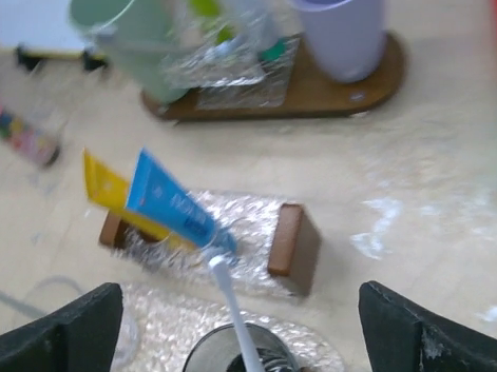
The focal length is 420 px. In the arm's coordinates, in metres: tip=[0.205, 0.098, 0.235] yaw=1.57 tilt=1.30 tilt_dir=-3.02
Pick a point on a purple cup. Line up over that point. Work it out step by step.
Purple cup: at (343, 18)
Where the gripper would land: (347, 358)
Error right in the picture ≈ 0.040 m
Error up in the picture ≈ 0.238 m
Picture right, in the arm's axes = (cos(yaw), sin(yaw)) = (cos(1.57), sin(1.57)) = (0.001, 1.000)
Picture up, in the arm's axes = (-sin(yaw), cos(yaw)) = (-1.000, 0.001)
Move = error right × picture right + error up × picture up = 0.040 × (0.001, 1.000) + 0.238 × (-1.000, 0.001) = (-0.238, 0.040) m
Target = tip + move = (0.205, 0.098) + (-0.238, 0.040) = (-0.033, 0.138) m
Distance to move = √((-0.238)² + 0.040²) = 0.241 m
Already lined up (within 0.02 m)? 0.241 ≥ 0.02, so no
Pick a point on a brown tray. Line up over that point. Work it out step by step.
Brown tray: at (314, 95)
Where the gripper would land: (347, 358)
Error right in the picture ≈ -0.003 m
Error up in the picture ≈ 0.253 m
Picture right, in the arm's axes = (cos(yaw), sin(yaw)) = (cos(1.57), sin(1.57)) = (0.001, 1.000)
Picture up, in the arm's axes = (-sin(yaw), cos(yaw)) = (-1.000, 0.001)
Move = error right × picture right + error up × picture up = -0.003 × (0.001, 1.000) + 0.253 × (-1.000, 0.001) = (-0.253, -0.003) m
Target = tip + move = (0.205, 0.098) + (-0.253, -0.003) = (-0.048, 0.095) m
Distance to move = √((-0.253)² + (-0.003)²) = 0.253 m
Already lined up (within 0.02 m)? 0.253 ≥ 0.02, so no
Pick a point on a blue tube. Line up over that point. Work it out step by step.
Blue tube: at (157, 197)
Where the gripper would land: (347, 358)
Error right in the picture ≈ -0.101 m
Error up in the picture ≈ 0.102 m
Picture right, in the arm's axes = (cos(yaw), sin(yaw)) = (cos(1.57), sin(1.57)) = (0.001, 1.000)
Picture up, in the arm's axes = (-sin(yaw), cos(yaw)) = (-1.000, 0.001)
Move = error right × picture right + error up × picture up = -0.101 × (0.001, 1.000) + 0.102 × (-1.000, 0.001) = (-0.102, -0.101) m
Target = tip + move = (0.205, 0.098) + (-0.102, -0.101) = (0.103, -0.003) m
Distance to move = √((-0.102)² + (-0.101)²) = 0.144 m
Already lined up (within 0.02 m)? 0.144 ≥ 0.02, so no
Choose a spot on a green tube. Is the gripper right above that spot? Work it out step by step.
Green tube: at (209, 11)
Where the gripper would land: (347, 358)
Error right in the picture ≈ -0.080 m
Error up in the picture ≈ 0.310 m
Picture right, in the arm's axes = (cos(yaw), sin(yaw)) = (cos(1.57), sin(1.57)) = (0.001, 1.000)
Picture up, in the arm's axes = (-sin(yaw), cos(yaw)) = (-1.000, 0.001)
Move = error right × picture right + error up × picture up = -0.080 × (0.001, 1.000) + 0.310 × (-1.000, 0.001) = (-0.310, -0.080) m
Target = tip + move = (0.205, 0.098) + (-0.310, -0.080) = (-0.105, 0.018) m
Distance to move = √((-0.310)² + (-0.080)²) = 0.320 m
Lined up (within 0.02 m)? 0.320 ≥ 0.02, so no
